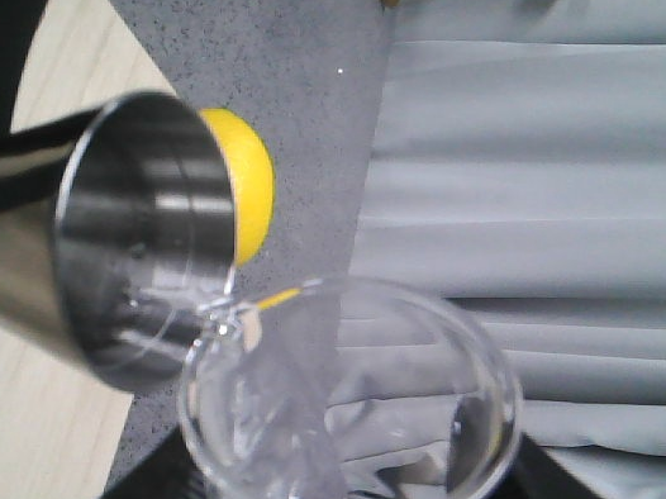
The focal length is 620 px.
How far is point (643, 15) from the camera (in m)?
0.73
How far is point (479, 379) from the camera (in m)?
0.10
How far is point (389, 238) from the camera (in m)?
0.70
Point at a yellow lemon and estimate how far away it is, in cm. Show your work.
Location: (247, 157)
Edge pixels: (230, 112), (261, 245)
Size in the image = sqrt((261 - 230)**2 + (245 - 112)**2) = 137 px
Real size ~ 6.7 cm
Distance = focal length * real size / size in the image = 620 * 6.7 / 137 = 30.3 cm
